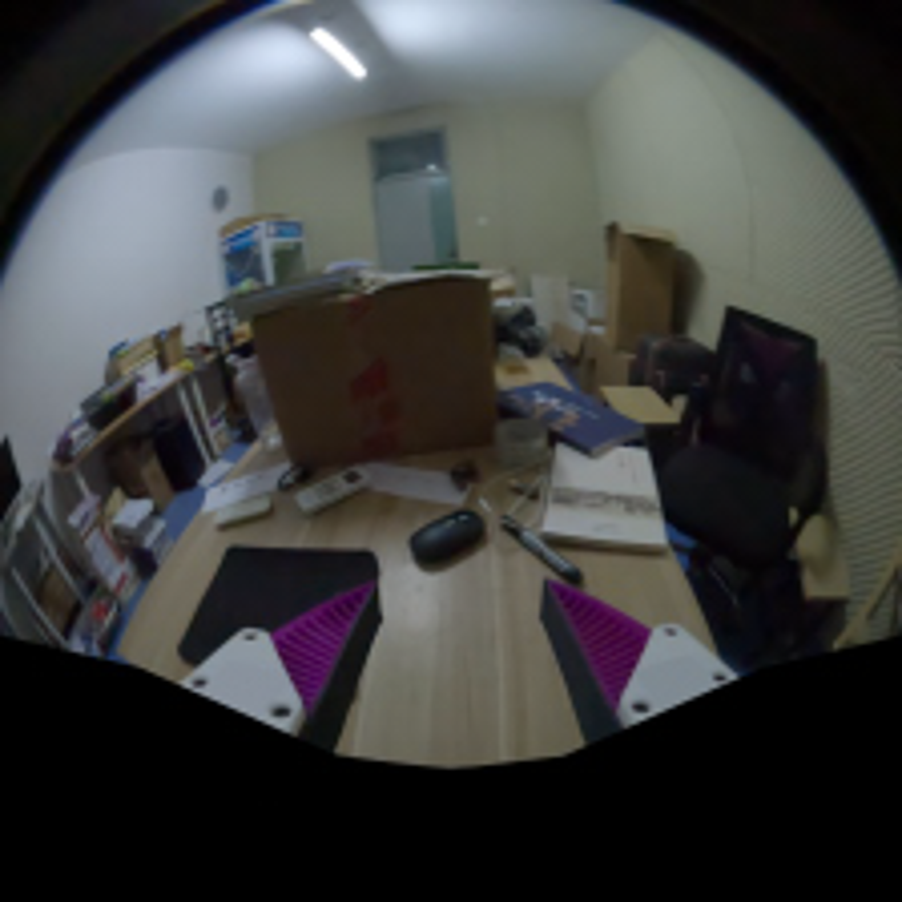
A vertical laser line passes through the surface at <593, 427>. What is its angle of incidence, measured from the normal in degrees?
6
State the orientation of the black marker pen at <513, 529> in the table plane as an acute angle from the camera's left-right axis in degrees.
57
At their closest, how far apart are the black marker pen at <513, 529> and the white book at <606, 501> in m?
0.009
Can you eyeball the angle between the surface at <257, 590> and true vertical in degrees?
87
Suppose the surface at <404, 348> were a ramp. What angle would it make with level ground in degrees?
89
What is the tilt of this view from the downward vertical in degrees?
59
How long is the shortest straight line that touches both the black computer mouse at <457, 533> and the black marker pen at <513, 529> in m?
0.029
